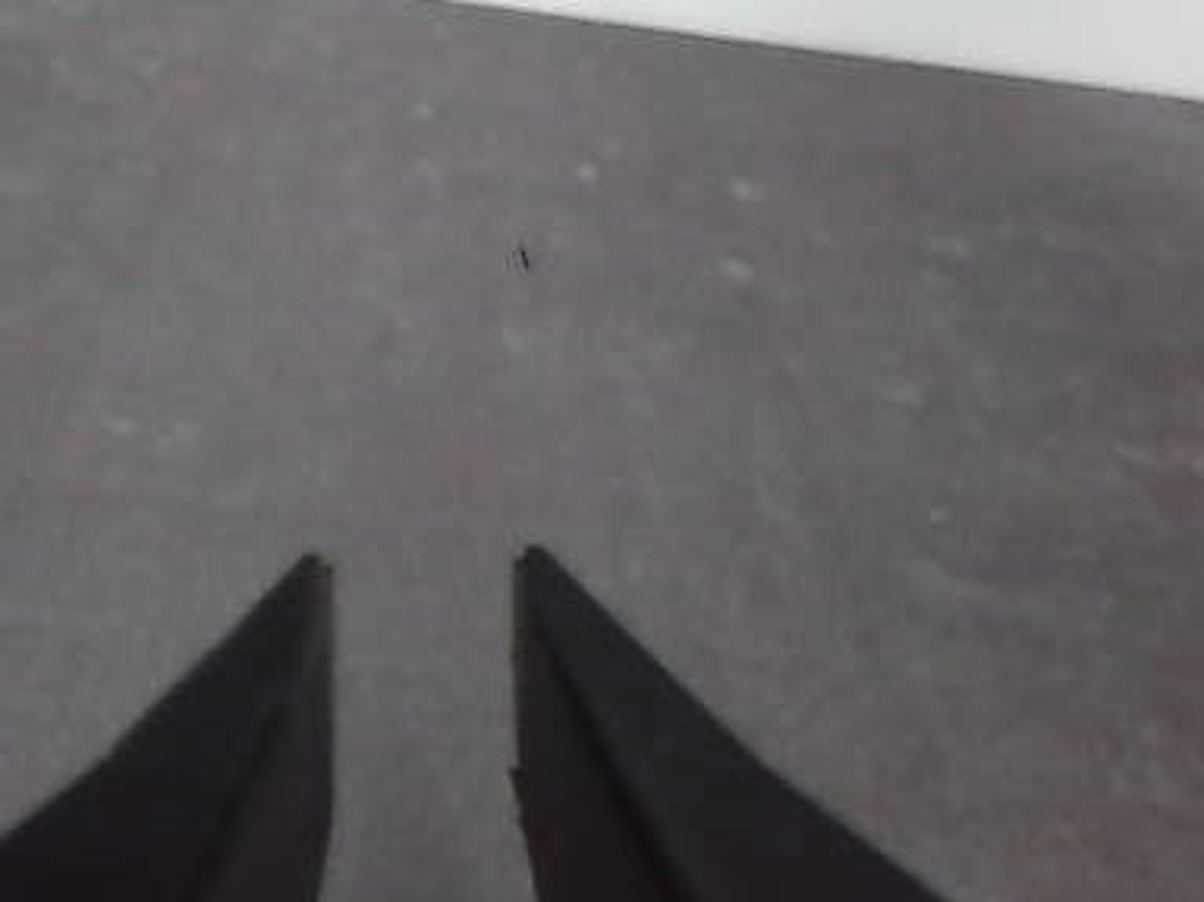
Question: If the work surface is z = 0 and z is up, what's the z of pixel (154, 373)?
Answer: 0 cm

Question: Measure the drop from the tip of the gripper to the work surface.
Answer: 14 cm

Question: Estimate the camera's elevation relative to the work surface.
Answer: 23 cm

